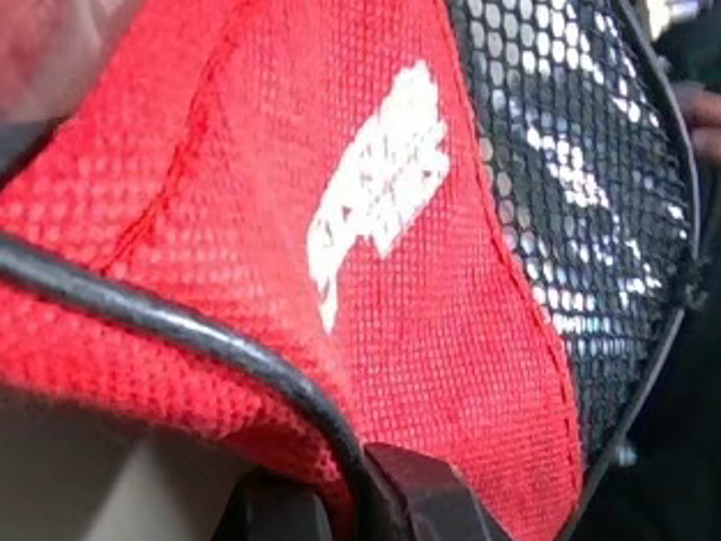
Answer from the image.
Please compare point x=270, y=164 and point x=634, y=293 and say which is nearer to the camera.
I'd say point x=270, y=164.
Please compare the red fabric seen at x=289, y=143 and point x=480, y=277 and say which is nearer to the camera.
I'd say the red fabric seen at x=289, y=143.
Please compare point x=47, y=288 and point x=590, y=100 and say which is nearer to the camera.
I'd say point x=47, y=288.
